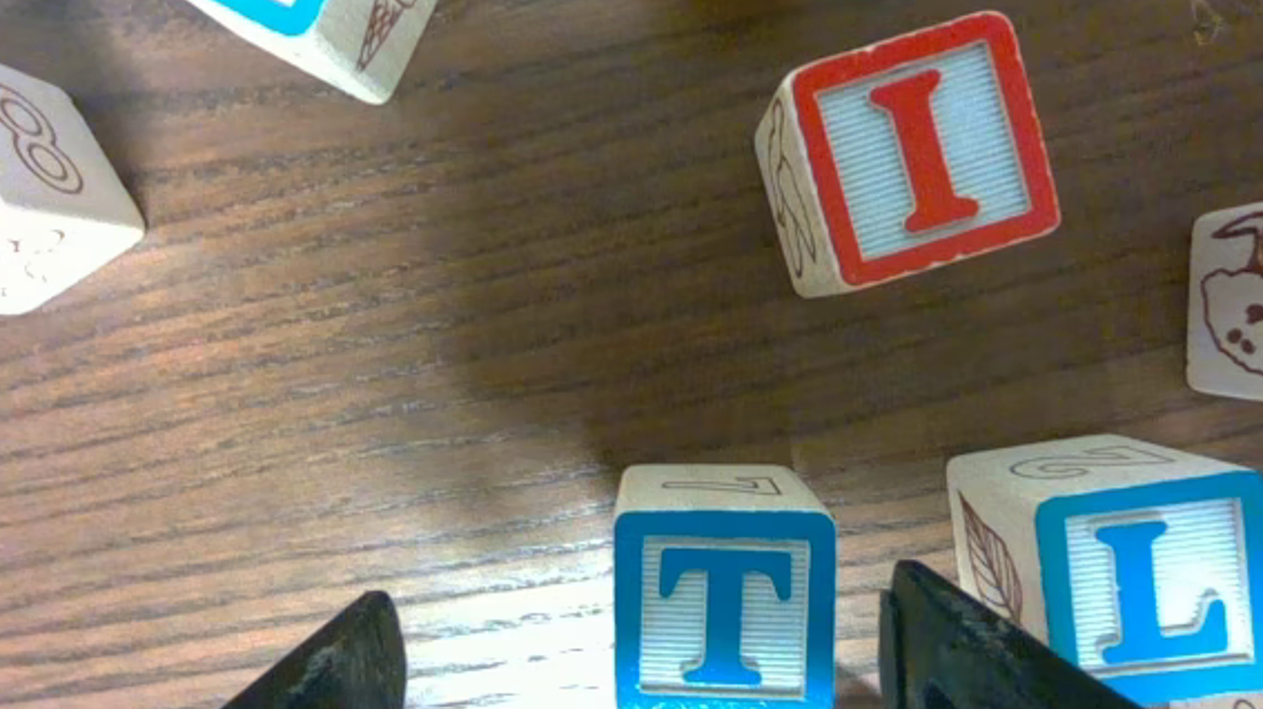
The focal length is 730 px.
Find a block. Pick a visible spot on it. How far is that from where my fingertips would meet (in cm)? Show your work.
Where the fingertips would meet: pixel (622, 643), depth ≈ 9.5 cm
Block: pixel (727, 536), depth ≈ 9.6 cm
Ahead = object depth - fingertip depth = 9.6 - 9.5 = 0.1 cm
Right of the fingertips ≈ 1.4 cm
Down from the fingertips ≈ -1.4 cm
Distance = √(ahead² + right² + down²) = √(0.1² + 1.4² + (-1.4)²) = 2.0 cm
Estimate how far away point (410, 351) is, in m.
0.128
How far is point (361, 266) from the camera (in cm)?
12.7
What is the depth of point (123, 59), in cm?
12.6
